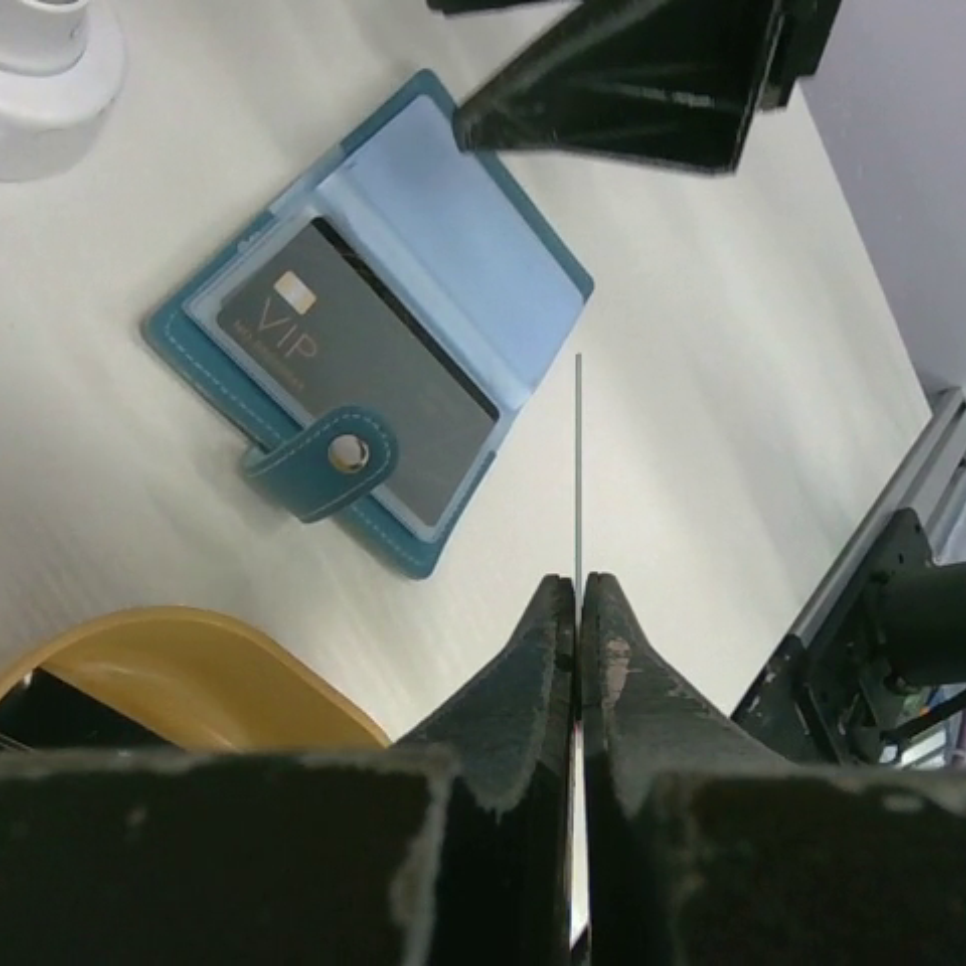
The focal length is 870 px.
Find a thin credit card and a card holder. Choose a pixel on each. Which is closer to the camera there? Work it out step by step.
Thin credit card: at (337, 351), depth ~ 25.4 cm
Card holder: at (425, 206), depth ~ 29.2 cm
Comparison: 25.4 < 29.2
Answer: thin credit card
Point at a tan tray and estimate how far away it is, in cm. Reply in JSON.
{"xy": [178, 665], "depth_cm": 18.4}
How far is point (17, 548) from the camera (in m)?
0.19
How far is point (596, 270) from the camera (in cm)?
37.1
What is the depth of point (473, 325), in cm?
29.6
